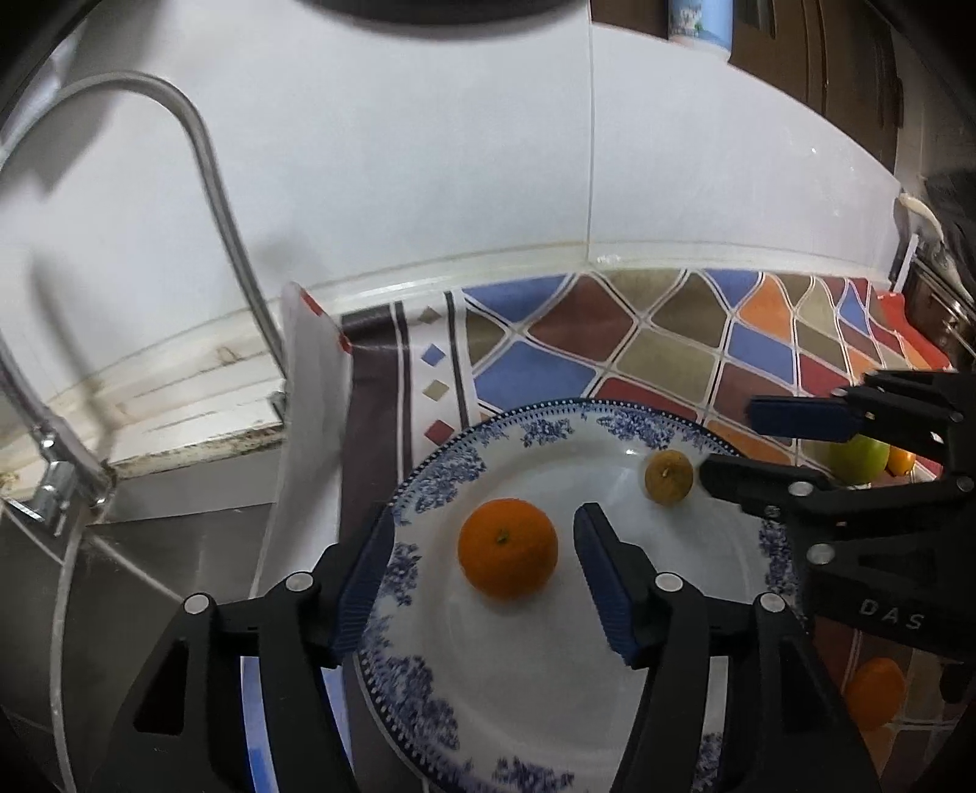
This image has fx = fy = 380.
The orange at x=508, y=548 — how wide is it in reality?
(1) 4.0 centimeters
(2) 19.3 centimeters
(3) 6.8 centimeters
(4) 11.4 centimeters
1
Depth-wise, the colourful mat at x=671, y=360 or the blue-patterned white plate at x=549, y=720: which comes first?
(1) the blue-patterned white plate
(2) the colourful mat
1
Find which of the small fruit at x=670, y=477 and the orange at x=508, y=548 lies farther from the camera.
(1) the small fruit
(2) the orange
1
